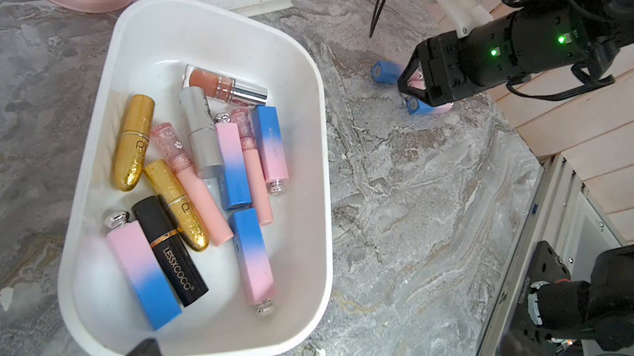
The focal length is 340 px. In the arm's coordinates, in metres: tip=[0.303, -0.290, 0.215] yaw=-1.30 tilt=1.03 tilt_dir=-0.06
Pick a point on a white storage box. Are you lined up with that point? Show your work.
White storage box: at (172, 32)
Going straight down, the gripper lands at: (218, 344)
Gap right in the picture ≈ -0.066 m
Gap up in the picture ≈ 0.214 m
Picture right, in the arm's axes = (cos(yaw), sin(yaw)) = (cos(-1.30), sin(-1.30)) = (0.267, -0.964)
Picture up, in the arm's axes = (-sin(yaw), cos(yaw)) = (0.964, 0.267)
Move = gap right × picture right + gap up × picture up = -0.066 × (0.267, -0.964) + 0.214 × (0.964, 0.267) = (0.189, 0.121) m
New position = tip + move = (0.303, -0.290) + (0.189, 0.121) = (0.492, -0.169) m
Length of the move = √(0.189² + 0.121²) = 0.224 m
Lined up (within 0.02 m)? 0.224 ≥ 0.02, so no
